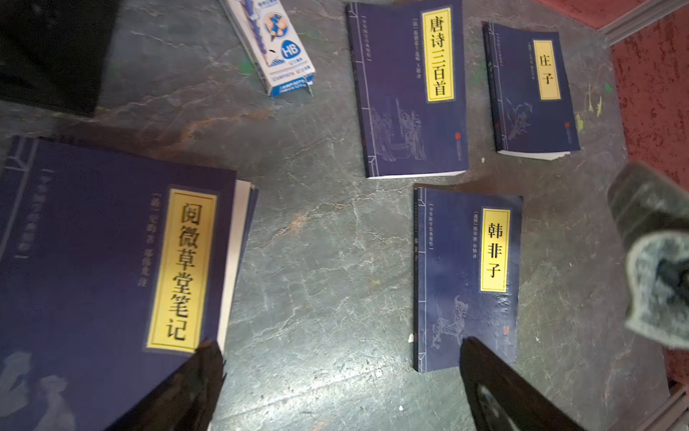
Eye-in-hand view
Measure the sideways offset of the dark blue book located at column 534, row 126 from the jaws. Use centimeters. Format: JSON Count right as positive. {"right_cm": 29.0}
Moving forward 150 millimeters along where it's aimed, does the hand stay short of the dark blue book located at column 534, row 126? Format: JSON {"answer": true}
